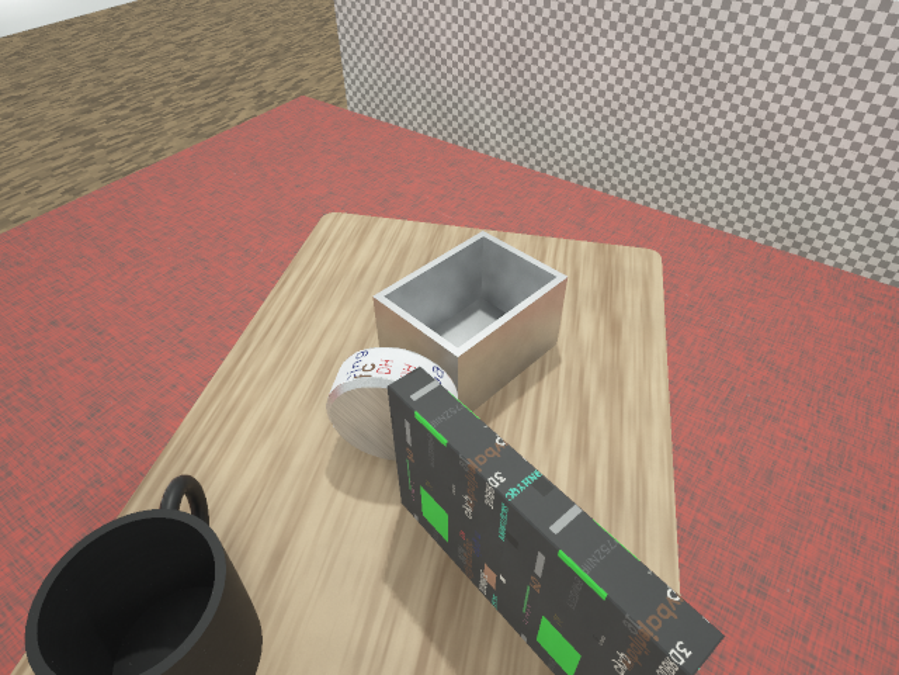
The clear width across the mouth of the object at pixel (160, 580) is 8 centimetres.
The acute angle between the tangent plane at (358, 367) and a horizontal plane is 27°.
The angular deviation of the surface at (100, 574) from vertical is 1°.
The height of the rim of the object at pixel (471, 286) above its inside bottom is 7 centimetres.
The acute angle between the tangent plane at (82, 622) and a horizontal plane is 89°.
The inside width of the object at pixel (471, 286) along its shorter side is 8 centimetres.
